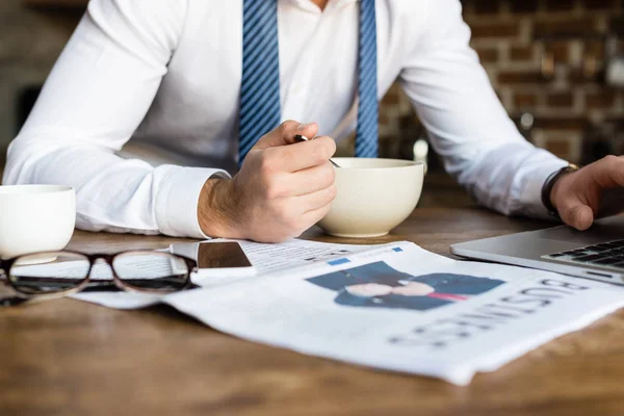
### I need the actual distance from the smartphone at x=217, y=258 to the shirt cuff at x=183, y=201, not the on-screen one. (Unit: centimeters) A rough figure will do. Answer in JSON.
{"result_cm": 20}

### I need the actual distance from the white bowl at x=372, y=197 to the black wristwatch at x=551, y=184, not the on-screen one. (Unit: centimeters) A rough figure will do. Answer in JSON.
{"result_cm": 30}

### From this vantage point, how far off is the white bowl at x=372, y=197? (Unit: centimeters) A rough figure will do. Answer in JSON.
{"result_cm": 129}

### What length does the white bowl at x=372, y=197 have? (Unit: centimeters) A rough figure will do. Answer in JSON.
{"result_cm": 14}

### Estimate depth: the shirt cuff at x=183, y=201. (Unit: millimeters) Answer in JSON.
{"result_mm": 1273}

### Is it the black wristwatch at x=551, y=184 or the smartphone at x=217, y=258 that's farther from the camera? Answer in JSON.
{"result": "black wristwatch"}

